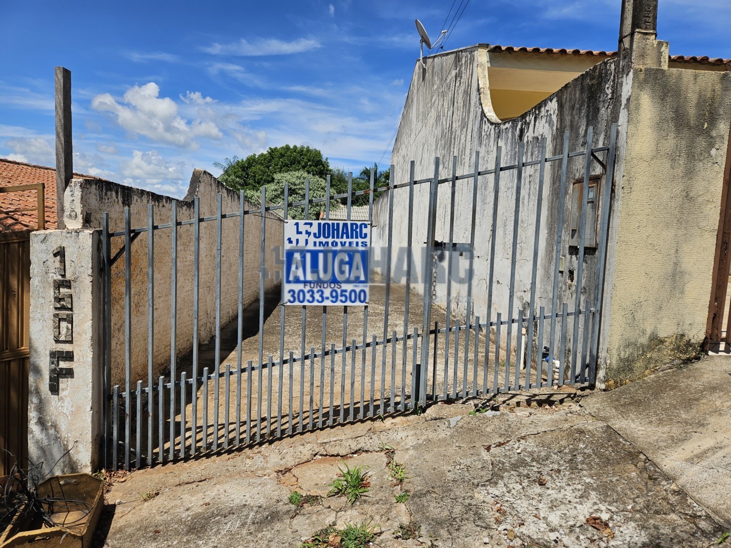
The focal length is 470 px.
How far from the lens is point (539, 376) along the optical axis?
4016 mm

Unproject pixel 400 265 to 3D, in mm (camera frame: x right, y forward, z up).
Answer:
(1173, 15930, 283)

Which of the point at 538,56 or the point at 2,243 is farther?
the point at 538,56

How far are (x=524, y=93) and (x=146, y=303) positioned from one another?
410 inches

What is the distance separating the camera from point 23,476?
3480 mm

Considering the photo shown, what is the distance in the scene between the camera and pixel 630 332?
12.7 ft

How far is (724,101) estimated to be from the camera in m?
3.76

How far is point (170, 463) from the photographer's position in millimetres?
3738

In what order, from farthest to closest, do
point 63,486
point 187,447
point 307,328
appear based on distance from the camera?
point 307,328
point 187,447
point 63,486

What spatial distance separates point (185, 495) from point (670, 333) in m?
4.04

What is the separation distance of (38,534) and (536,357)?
5030 millimetres

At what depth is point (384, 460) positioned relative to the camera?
137 inches

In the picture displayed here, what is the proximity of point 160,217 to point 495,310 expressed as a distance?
195 inches

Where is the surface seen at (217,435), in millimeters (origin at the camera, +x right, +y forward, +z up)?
(-1166, 3709, -1270)

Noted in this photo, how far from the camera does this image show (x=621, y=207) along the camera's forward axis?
12.3 ft

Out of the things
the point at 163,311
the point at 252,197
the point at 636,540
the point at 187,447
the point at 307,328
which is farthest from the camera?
the point at 252,197

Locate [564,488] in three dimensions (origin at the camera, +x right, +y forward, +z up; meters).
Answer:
(1.24, 2.95, -1.34)

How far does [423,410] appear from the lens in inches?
160

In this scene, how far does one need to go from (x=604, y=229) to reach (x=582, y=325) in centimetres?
96

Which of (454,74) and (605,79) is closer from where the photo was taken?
(605,79)

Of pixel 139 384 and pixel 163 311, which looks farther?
pixel 163 311

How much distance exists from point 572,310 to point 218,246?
3503 mm

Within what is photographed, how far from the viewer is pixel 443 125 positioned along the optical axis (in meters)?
11.2
